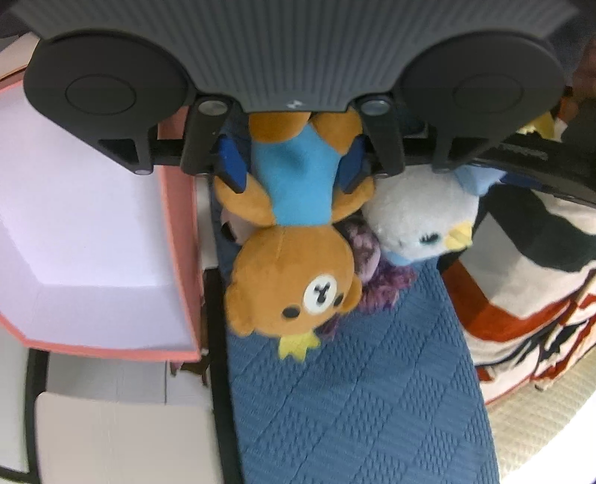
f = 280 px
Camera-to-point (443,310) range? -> 38.7 cm.
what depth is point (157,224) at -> 28.1 cm.
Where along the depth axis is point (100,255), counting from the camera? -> 29.0 cm.
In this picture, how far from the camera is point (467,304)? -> 43.7 cm.
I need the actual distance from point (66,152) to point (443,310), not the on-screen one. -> 54.2 cm.
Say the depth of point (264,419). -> 25.3 cm.
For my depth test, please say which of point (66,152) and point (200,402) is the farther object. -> Point (200,402).
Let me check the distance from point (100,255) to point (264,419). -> 27.9 cm.
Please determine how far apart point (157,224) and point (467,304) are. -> 51.9 cm.
